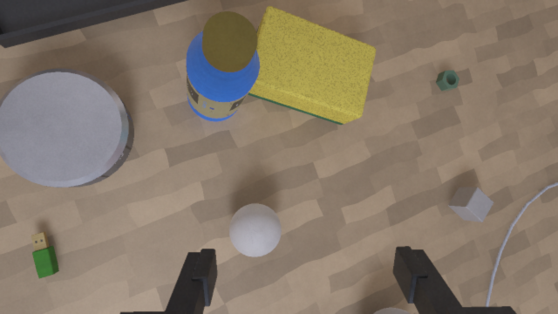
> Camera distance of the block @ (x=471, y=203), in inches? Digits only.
13.0
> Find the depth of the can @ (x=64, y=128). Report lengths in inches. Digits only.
9.2
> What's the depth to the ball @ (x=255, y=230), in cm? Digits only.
25.5
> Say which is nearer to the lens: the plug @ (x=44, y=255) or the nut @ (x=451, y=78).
plug
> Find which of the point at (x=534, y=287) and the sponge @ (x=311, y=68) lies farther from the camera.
point at (x=534, y=287)
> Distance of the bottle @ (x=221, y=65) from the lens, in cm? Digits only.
18.5
